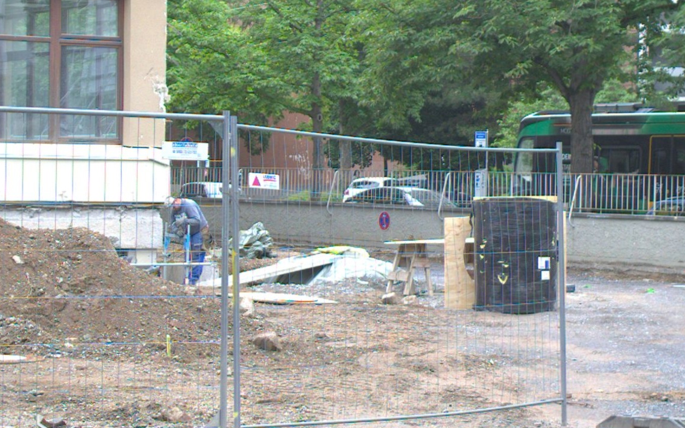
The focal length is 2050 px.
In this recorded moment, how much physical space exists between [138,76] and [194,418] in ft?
65.9

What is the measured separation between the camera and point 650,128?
5003 centimetres

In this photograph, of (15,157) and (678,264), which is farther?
(678,264)

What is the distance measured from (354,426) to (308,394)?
109 inches

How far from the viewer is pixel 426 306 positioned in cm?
2665

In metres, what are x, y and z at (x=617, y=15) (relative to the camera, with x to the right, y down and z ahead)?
(5.54, -3.99, 41.64)

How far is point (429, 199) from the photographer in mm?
43008

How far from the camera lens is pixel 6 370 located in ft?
55.6

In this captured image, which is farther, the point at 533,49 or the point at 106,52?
the point at 533,49

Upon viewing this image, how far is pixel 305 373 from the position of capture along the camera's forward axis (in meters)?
17.5

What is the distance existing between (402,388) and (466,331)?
273 inches

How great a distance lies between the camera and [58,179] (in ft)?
107

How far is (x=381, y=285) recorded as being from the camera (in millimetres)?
30413

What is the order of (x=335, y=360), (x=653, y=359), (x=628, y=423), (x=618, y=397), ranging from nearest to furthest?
1. (x=628, y=423)
2. (x=618, y=397)
3. (x=335, y=360)
4. (x=653, y=359)

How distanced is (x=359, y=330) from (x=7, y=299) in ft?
14.2

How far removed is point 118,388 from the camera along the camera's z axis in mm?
15637

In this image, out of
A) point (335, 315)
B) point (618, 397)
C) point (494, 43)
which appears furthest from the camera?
point (494, 43)

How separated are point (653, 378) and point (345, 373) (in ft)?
9.62

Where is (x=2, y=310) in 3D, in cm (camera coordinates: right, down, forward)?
(-321, 91, 1931)

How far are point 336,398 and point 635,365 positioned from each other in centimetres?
526

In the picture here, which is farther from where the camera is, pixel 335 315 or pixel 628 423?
pixel 335 315

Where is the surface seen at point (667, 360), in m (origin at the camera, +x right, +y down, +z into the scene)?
(3.16, 1.41, 20.08)

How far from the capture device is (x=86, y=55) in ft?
109
